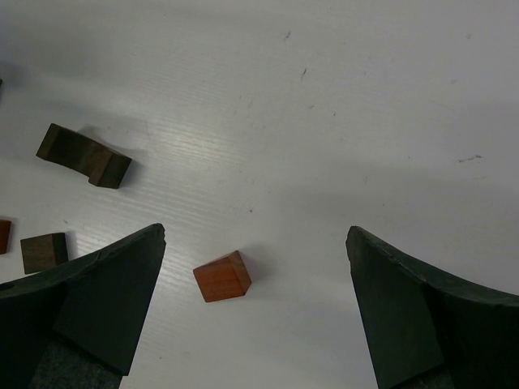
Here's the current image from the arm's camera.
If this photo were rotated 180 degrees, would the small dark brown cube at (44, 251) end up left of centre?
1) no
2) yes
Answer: 1)
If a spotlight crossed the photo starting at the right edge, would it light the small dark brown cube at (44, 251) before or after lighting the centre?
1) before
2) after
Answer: 2)
